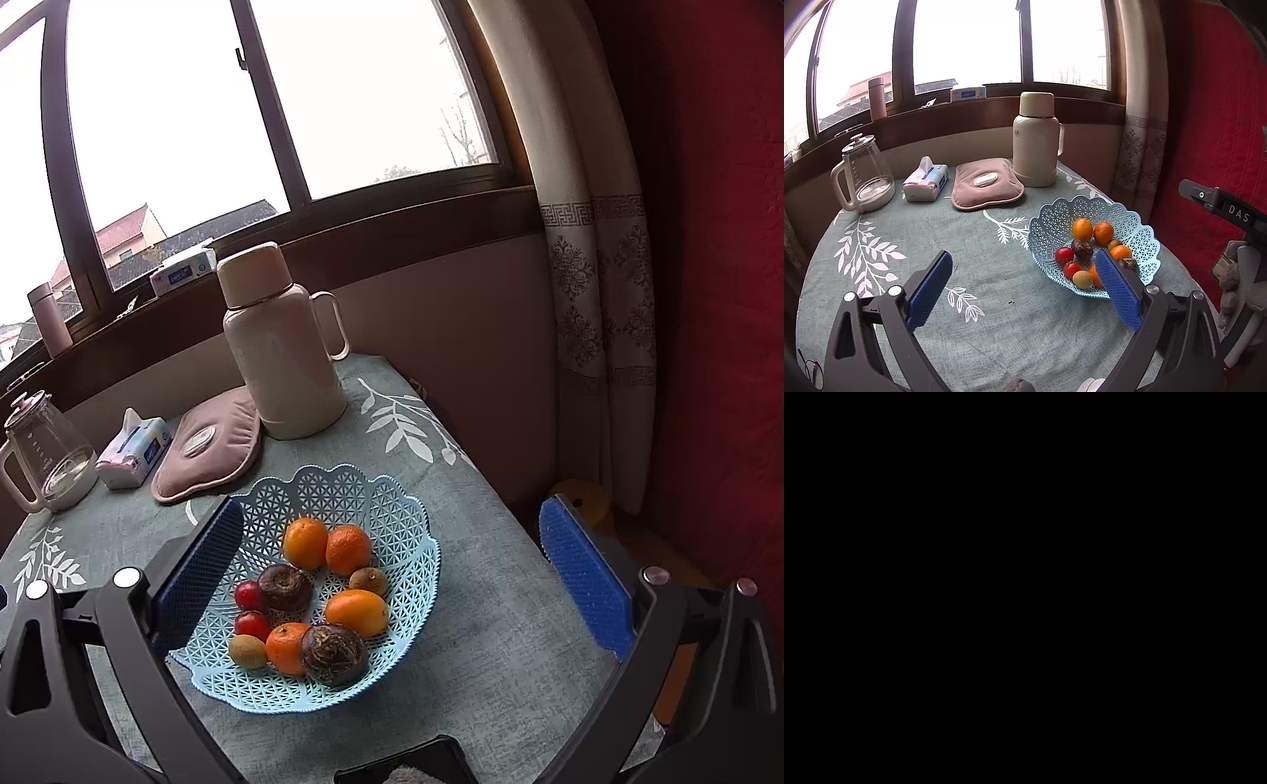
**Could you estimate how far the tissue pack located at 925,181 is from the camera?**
~42.1 centimetres.

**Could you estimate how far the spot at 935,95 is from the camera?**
~61.5 centimetres.

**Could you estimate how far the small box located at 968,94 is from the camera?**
~55.0 centimetres.

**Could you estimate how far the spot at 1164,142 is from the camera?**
~74.6 centimetres.

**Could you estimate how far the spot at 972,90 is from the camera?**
~54.9 centimetres.

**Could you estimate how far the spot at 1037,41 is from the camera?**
~62.1 centimetres.

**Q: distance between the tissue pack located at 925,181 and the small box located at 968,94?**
~34.9 centimetres.

